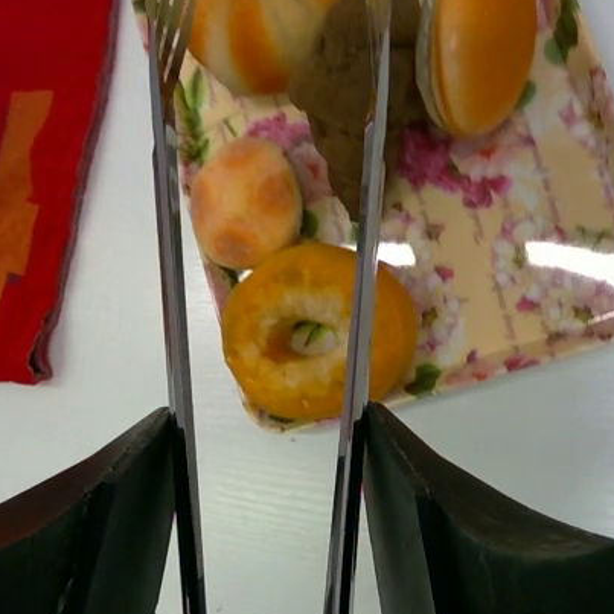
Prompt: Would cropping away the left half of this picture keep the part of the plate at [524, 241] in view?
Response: Yes

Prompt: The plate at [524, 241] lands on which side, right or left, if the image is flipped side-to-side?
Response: Left

